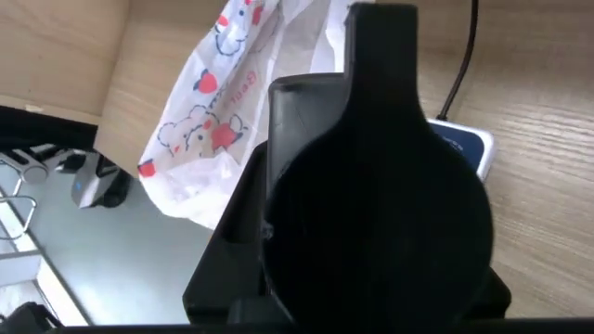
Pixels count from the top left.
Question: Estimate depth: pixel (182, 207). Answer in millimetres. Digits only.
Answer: 310

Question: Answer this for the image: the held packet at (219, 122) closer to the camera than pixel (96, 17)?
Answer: yes

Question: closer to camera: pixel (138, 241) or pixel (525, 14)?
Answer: pixel (525, 14)

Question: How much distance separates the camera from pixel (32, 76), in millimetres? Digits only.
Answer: 535

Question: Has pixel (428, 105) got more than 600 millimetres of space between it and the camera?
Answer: no

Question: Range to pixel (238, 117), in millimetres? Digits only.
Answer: 412

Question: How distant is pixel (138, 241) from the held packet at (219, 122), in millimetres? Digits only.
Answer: 1612

